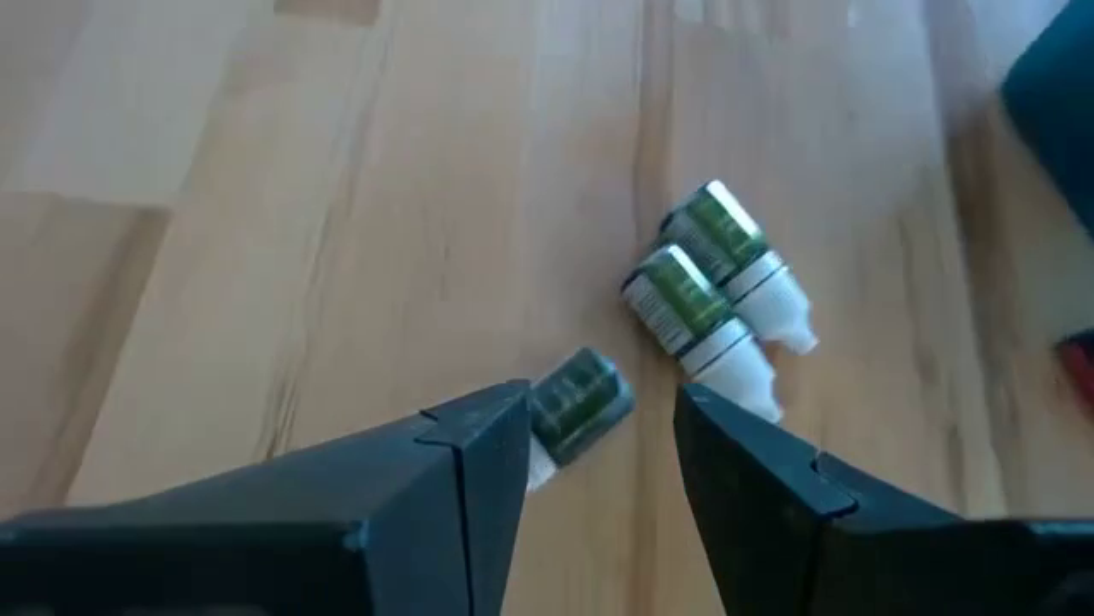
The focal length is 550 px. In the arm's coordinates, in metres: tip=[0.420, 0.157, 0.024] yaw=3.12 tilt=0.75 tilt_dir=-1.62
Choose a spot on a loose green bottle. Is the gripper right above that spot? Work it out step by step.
Loose green bottle: at (580, 406)
Spot straight below the gripper: (605, 413)
Error right in the picture ≈ -0.005 m
Error up in the picture ≈ 0.002 m
Picture right, in the arm's axes = (cos(yaw), sin(yaw)) = (cos(3.12), sin(3.12)) = (-1.000, 0.022)
Picture up, in the arm's axes = (-sin(yaw), cos(yaw)) = (-0.022, -1.000)
Move = error right · picture right + error up · picture up = -0.005 · (-1.000, 0.022) + 0.002 · (-0.022, -1.000) = (0.005, -0.002) m
Goal = tip + move = (0.420, 0.157) + (0.005, -0.002) = (0.425, 0.155) m
Distance to move = √(0.005² + (-0.002)²) = 0.005 m
Lined up (within 0.02 m)? 0.005 < 0.02, so yes
